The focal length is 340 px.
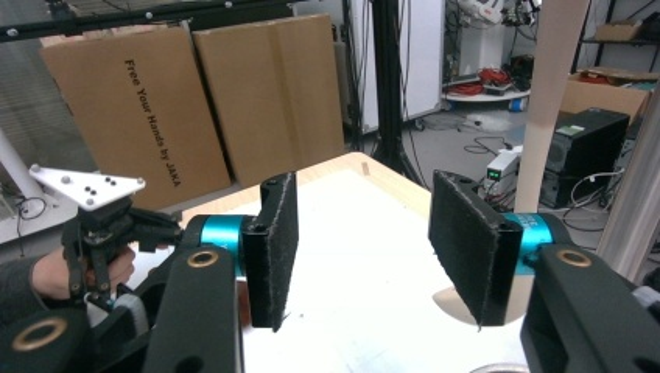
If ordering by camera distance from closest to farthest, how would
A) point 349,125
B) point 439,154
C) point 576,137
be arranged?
point 576,137 < point 439,154 < point 349,125

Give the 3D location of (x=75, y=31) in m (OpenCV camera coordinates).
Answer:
(-0.731, -0.442, 0.962)

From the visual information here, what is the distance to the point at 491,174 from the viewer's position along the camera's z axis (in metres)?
1.670

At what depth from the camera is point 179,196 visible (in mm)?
1993

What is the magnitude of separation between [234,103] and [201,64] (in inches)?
11.32

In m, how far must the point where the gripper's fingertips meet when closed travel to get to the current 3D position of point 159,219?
0.357

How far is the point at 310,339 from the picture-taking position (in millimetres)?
386

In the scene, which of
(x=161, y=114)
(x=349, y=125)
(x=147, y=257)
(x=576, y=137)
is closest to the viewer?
(x=147, y=257)

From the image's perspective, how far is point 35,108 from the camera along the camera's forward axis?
2274mm

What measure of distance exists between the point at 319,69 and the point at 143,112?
996mm

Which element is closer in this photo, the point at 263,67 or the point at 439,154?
the point at 263,67

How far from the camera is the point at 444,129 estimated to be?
8.301 feet

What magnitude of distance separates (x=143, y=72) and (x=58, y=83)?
35.7cm

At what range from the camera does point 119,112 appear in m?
1.686

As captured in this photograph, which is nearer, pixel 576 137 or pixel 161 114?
pixel 576 137

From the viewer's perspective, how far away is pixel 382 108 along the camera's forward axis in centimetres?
152.5

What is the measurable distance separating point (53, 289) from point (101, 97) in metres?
1.590

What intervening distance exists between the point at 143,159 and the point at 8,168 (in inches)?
29.77

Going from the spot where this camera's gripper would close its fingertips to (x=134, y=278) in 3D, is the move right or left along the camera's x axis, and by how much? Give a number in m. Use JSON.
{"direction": "left", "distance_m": 0.308}

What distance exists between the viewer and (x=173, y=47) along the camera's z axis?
1699mm

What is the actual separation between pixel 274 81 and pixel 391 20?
0.812 m

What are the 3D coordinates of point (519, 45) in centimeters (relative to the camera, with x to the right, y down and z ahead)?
(173.4, -128.7, 308.9)

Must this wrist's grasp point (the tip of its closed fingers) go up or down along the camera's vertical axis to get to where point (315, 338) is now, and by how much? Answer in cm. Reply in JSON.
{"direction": "down", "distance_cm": 16.9}

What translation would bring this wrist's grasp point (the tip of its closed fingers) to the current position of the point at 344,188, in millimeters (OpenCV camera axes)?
(19, 0, 559)

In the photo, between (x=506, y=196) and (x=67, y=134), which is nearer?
(x=506, y=196)

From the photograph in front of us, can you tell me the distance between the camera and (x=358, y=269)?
18.60 inches

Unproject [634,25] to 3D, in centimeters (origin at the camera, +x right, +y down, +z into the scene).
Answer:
(208.6, -110.1, 231.5)
